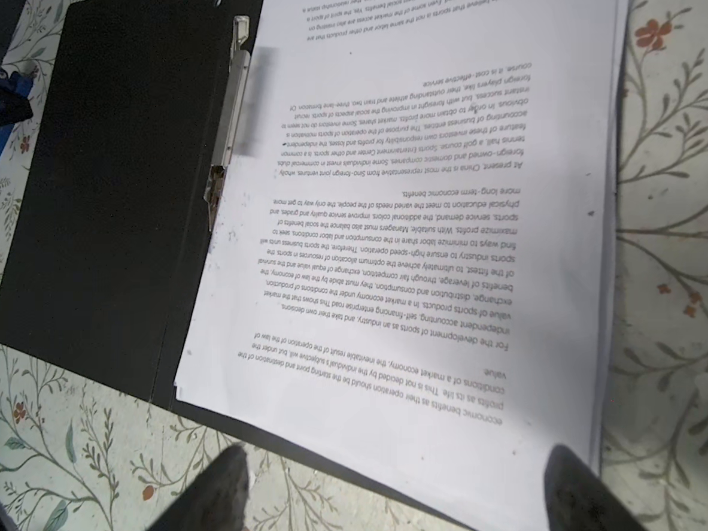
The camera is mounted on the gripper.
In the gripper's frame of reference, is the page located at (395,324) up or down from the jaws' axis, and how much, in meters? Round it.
0.03 metres down

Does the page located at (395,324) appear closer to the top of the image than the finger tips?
yes

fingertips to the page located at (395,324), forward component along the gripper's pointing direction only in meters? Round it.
approx. 0.09 metres

